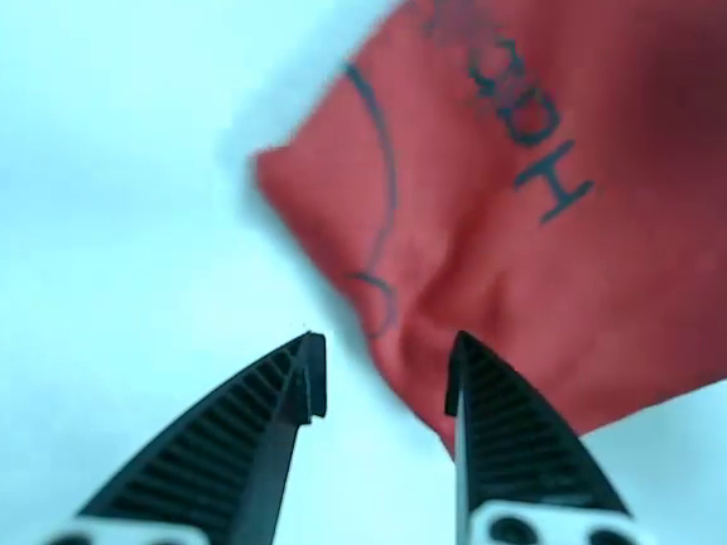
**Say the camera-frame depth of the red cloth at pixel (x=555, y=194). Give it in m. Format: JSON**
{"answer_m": 0.189}

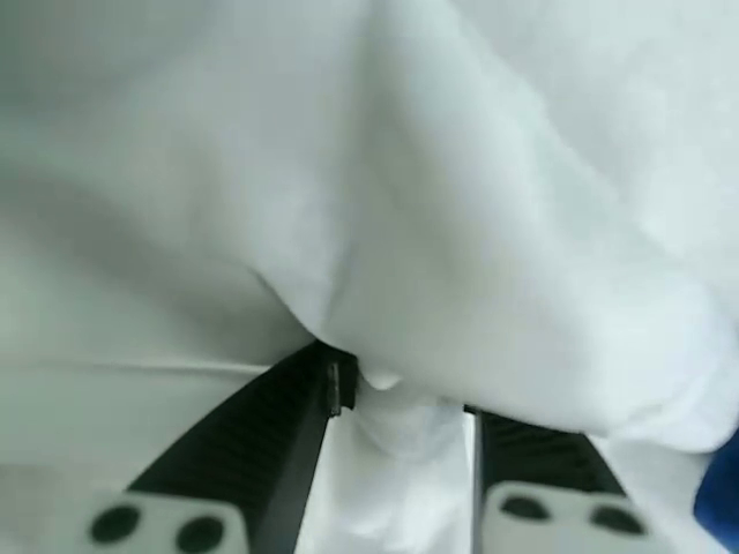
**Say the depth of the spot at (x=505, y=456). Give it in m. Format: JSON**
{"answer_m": 0.089}

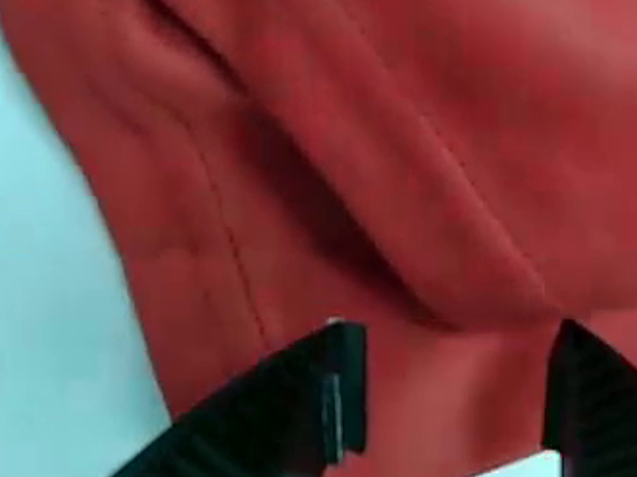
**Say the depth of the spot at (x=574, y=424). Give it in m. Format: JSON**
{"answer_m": 0.105}

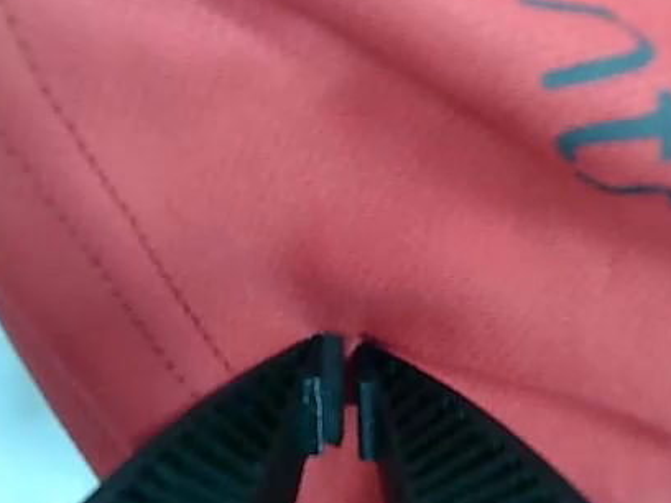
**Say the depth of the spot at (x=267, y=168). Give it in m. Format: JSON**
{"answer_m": 0.116}

